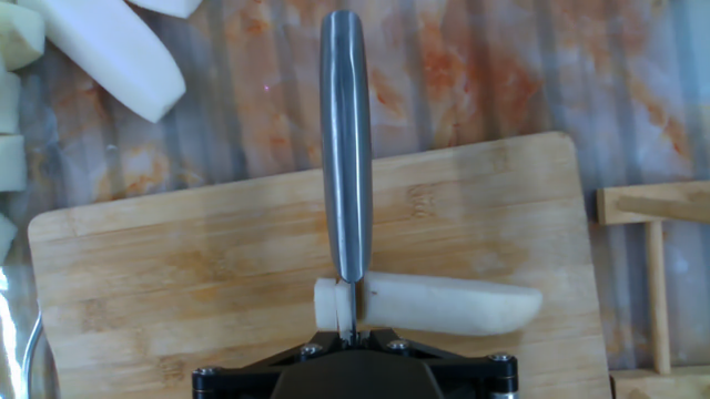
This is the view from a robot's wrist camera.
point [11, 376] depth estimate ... 33.4 cm
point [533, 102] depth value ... 30.9 cm
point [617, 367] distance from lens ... 31.0 cm
